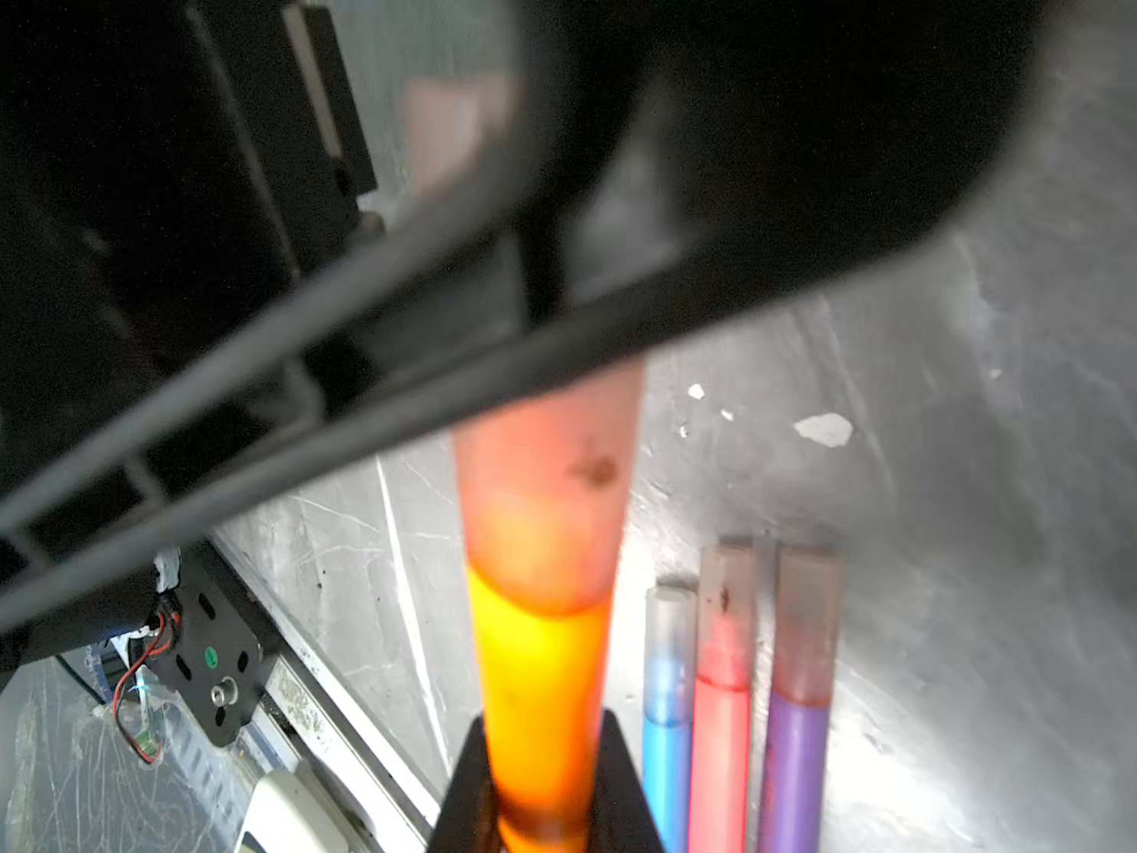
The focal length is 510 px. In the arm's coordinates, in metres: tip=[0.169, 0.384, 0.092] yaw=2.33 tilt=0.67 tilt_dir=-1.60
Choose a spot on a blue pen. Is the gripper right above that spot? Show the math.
Blue pen: at (669, 603)
Spot straight below the gripper: (648, 617)
Offset right in the image ~ 0.006 m
Offset up in the image ~ 0.005 m
Image right, in the arm's axes = (cos(yaw), sin(yaw)) = (cos(2.33), sin(2.33)) = (-0.688, 0.725)
Image up, in the arm's axes = (-sin(yaw), cos(yaw)) = (-0.725, -0.688)
Move = offset right * image right + offset up * image up = 0.006 * (-0.688, 0.725) + 0.005 * (-0.725, -0.688) = (-0.008, 0.001) m
New position = tip + move = (0.169, 0.384) + (-0.008, 0.001) = (0.161, 0.385) m
Length of the move = sqrt((-0.008)**2 + 0.001**2) = 0.008 m
Lined up (within 0.02 m)? 0.008 < 0.02, so yes
